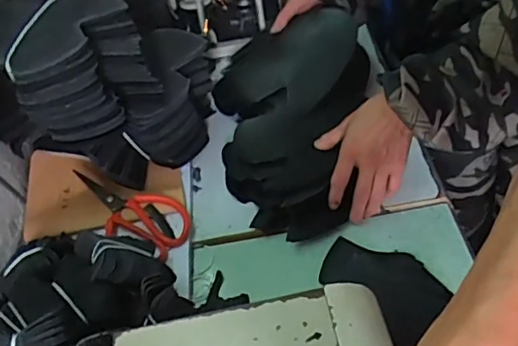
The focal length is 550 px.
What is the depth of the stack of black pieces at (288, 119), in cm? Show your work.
Edges: (300, 15), (300, 240)
Actual size ≈ 31.9 cm
Apparent size = 240 − 15 = 225 px
Distance = focal length × actual size / apparent size = 550 × 31.9 / 225 = 78.0 cm
